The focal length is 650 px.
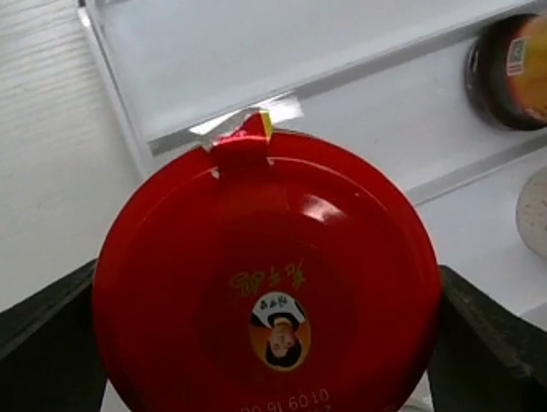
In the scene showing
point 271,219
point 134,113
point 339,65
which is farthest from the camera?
point 339,65

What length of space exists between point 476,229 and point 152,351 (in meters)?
0.307

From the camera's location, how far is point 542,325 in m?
0.405

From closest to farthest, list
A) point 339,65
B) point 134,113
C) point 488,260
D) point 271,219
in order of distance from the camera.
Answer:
point 271,219
point 134,113
point 339,65
point 488,260

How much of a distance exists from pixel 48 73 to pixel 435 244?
0.236 meters

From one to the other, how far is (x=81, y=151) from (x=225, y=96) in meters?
0.081

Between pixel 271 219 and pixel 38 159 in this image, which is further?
pixel 38 159

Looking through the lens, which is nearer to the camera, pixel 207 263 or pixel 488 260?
pixel 207 263

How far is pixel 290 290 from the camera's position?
117 millimetres

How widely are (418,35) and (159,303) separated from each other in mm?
297

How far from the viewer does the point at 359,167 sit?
11.7cm

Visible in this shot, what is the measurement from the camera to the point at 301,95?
0.359 metres

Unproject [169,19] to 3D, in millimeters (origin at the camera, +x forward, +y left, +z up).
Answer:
(341, 54, 98)

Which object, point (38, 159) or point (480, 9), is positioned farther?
point (480, 9)

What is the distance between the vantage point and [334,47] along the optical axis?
360 mm

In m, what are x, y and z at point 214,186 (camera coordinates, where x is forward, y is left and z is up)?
(0.112, 0.010, 0.003)

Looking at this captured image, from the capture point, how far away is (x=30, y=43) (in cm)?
33.6

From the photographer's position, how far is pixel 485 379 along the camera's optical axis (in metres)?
0.097

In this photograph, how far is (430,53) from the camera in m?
0.374

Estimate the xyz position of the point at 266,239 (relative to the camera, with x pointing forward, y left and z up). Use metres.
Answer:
(0.114, 0.001, -0.006)

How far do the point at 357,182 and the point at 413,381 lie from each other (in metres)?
0.042

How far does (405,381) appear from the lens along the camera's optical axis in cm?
12.5

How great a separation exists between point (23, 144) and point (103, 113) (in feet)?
0.143
